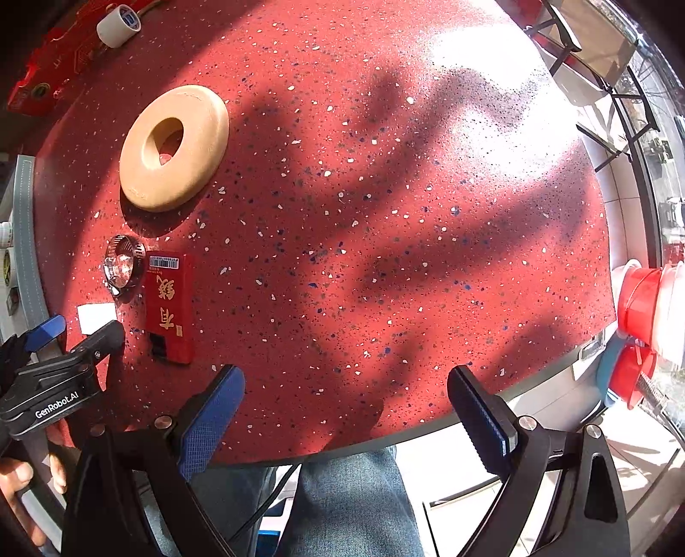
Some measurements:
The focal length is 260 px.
Camera-to-point (233, 175) range?
Answer:
13.1cm
Along the viewing direction, how far away is the red box near (167, 306)?
Answer:
13.2cm
Tell me the depth offset from point (549, 282) to point (452, 448).
Answer:
64.7cm
what is distance between the red box near (167, 306) and point (469, 261)
Answer:
17.9cm
Depth estimate for point (262, 383), please.
Answer:
15.0cm
What's the z-distance of point (469, 261) from the camera?
Answer:
13.9cm
Check whether the distance from the camera to point (310, 373) exceeds 9cm.
Answer:
yep
